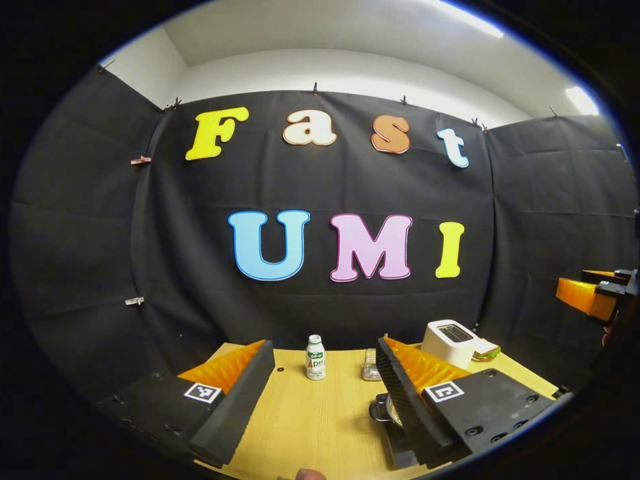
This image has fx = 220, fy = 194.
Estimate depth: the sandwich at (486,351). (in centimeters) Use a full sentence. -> In this image, the depth of the sandwich at (486,351) is roughly 48.3 cm.
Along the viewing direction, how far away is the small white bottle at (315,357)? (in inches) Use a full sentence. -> The estimated depth of the small white bottle at (315,357) from the camera is 22.0 in.
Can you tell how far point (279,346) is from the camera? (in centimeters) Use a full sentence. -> Point (279,346) lies at roughly 82.7 cm from the camera.
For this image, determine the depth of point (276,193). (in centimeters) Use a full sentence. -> The distance from the camera to point (276,193) is 83.1 cm.
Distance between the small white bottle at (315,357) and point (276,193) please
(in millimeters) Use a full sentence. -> The small white bottle at (315,357) and point (276,193) are 698 mm apart.
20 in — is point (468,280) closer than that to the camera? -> Nope.
